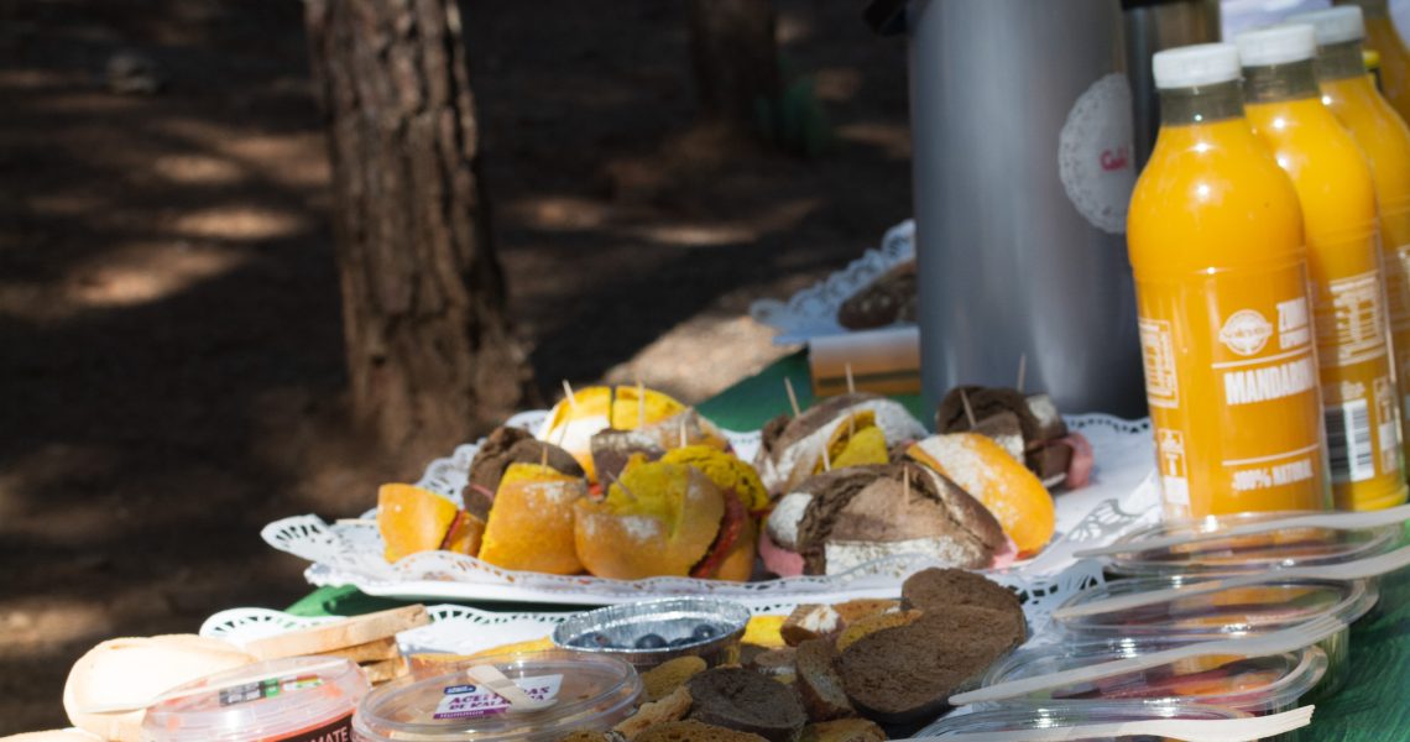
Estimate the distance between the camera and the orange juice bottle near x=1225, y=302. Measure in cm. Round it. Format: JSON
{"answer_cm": 105}
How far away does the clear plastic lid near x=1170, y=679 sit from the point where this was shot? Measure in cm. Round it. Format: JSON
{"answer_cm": 92}
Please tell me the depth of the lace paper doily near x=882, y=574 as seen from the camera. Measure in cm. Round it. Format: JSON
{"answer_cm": 113}
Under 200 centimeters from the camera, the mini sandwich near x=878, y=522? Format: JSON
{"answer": true}
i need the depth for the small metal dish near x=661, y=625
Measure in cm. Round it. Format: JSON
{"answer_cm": 105}
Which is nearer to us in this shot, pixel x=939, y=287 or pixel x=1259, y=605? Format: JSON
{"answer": "pixel x=1259, y=605"}
